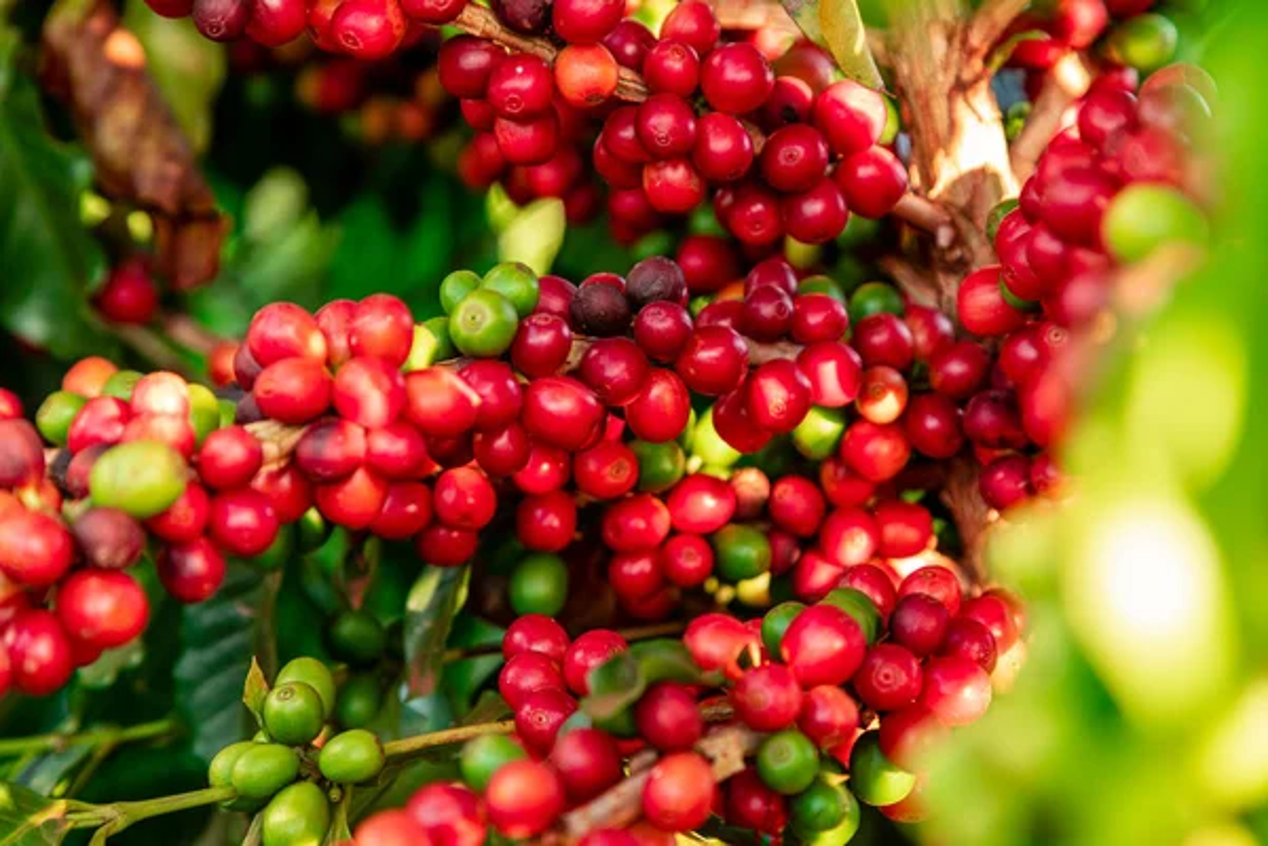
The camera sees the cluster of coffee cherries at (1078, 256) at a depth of 0.30m.
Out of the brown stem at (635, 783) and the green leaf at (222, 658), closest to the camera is the brown stem.
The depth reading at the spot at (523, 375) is 0.36m.
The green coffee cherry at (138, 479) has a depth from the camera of 0.31m.
